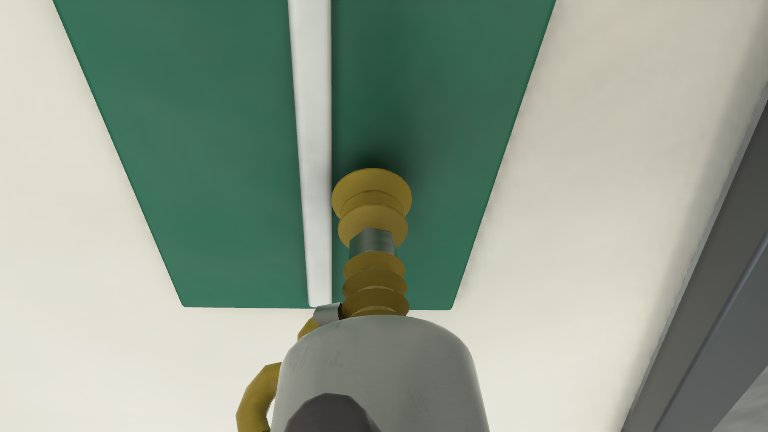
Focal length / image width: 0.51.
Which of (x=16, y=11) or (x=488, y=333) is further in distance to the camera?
(x=488, y=333)

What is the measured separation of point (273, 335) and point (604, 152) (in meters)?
0.168

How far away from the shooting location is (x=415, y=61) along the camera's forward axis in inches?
4.17

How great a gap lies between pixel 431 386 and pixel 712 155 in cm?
13.9

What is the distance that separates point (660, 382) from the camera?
0.769ft

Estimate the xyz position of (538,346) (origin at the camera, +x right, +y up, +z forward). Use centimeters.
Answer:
(8.5, -7.2, 22.2)

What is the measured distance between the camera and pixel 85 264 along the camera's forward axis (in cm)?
16.1

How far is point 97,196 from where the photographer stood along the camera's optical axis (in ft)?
0.455

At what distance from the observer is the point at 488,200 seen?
14.1 cm

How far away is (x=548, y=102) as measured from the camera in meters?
0.122

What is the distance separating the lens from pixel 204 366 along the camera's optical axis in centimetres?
22.0

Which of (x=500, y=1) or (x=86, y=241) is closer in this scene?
(x=500, y=1)

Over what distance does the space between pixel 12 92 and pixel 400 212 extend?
0.376 ft

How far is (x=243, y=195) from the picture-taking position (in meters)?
0.134

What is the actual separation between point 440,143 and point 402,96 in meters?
0.020

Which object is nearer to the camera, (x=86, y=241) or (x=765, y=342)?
(x=86, y=241)

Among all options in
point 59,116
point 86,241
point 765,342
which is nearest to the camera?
point 59,116

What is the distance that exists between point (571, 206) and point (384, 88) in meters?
0.088

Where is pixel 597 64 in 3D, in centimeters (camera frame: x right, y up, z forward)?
(6.1, 4.3, 11.5)

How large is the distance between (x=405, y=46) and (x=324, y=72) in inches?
0.86

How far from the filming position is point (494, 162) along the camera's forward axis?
0.129 meters

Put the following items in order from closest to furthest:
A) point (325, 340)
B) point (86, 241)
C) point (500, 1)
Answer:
1. point (325, 340)
2. point (500, 1)
3. point (86, 241)

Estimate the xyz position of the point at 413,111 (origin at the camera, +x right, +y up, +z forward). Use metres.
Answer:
(0.009, 0.030, 0.116)
